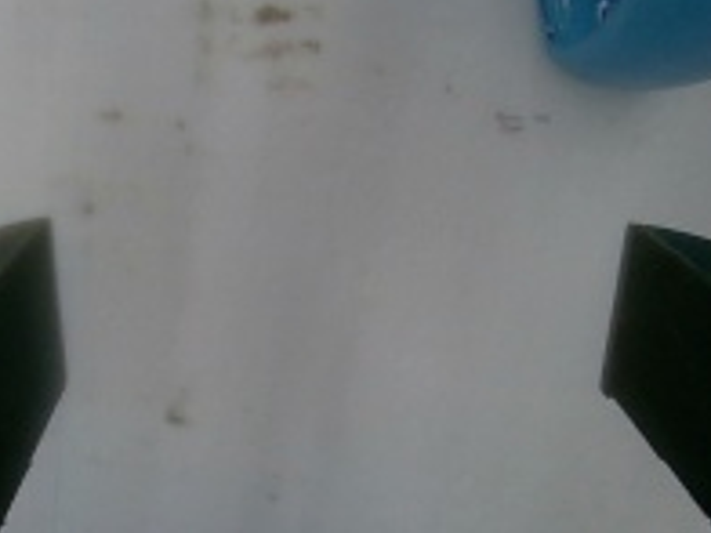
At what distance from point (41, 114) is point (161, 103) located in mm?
40

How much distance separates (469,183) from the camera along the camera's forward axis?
0.819ft

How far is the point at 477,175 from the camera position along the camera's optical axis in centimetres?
24.9

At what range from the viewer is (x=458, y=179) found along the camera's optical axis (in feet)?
0.818

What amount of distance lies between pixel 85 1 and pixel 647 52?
16.5 centimetres

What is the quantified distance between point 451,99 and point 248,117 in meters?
0.063

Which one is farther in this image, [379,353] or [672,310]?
[379,353]

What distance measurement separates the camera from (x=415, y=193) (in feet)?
0.820

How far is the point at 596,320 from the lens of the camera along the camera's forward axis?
0.842ft

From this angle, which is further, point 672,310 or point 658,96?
point 658,96

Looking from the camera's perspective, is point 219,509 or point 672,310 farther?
point 219,509

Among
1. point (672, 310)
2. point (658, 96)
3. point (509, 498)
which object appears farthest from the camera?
point (509, 498)

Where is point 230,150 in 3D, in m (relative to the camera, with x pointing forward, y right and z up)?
(0.248, -0.040, 0.037)

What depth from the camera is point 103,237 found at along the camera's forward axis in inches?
9.93

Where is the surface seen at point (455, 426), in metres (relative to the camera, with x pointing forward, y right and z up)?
(0.262, 0.031, -0.051)

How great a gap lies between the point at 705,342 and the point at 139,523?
22.8cm

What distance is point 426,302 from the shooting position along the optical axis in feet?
0.839

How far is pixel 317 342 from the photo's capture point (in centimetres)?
25.8

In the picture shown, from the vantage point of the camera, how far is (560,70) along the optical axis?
0.801 feet

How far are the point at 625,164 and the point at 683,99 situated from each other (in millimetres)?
25

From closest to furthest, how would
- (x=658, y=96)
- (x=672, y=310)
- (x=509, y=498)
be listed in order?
(x=672, y=310) → (x=658, y=96) → (x=509, y=498)

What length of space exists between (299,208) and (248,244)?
0.066 feet

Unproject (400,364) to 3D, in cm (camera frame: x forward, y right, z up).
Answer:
(25.9, 1.4, -3.1)
